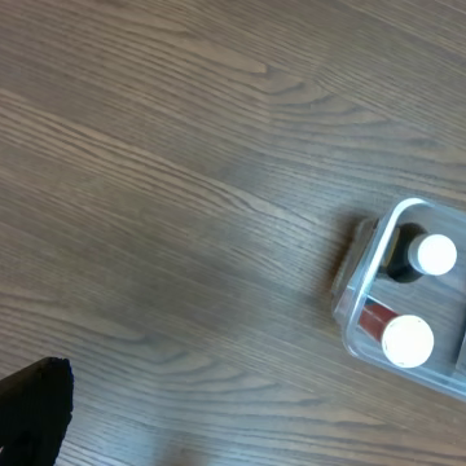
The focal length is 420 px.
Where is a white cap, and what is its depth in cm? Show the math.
Pixel: (408, 334)
Endpoints: (382, 341), (432, 341)
Span in the image = 432 - 382 = 50 px
Real span ~ 3.4 cm
Distance = focal length * real span / span in the image = 420 * 3.4 / 50 = 28.6 cm
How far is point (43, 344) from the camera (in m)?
0.39
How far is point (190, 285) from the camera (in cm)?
39.9
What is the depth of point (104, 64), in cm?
39.2
